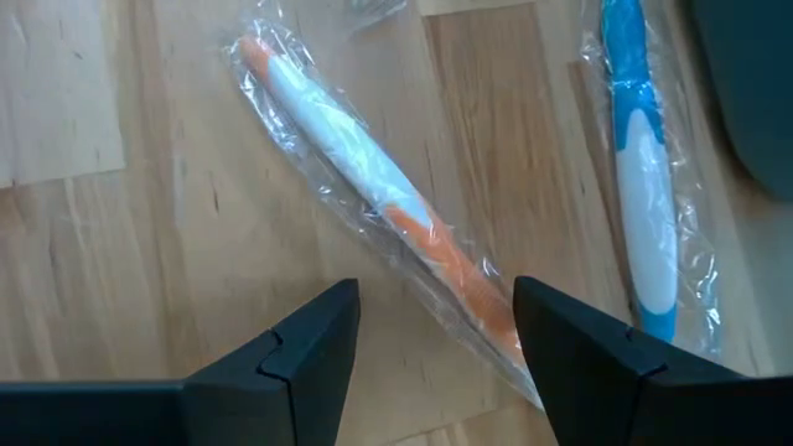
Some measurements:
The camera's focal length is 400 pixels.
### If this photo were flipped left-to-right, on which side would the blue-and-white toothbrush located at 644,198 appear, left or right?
left

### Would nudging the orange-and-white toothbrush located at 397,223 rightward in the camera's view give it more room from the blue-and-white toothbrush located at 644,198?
no

